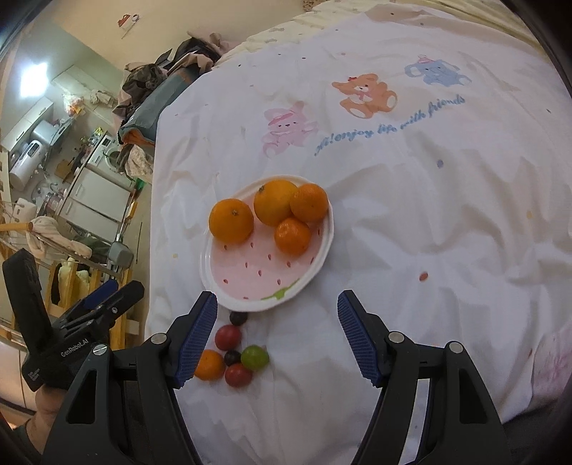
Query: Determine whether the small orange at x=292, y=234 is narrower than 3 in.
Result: Yes
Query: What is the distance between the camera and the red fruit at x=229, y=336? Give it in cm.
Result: The depth is 24.5 cm.
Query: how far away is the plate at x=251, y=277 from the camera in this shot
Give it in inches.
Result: It's 11.3 in away.
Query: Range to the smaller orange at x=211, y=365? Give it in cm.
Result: 22.8 cm, roughly.
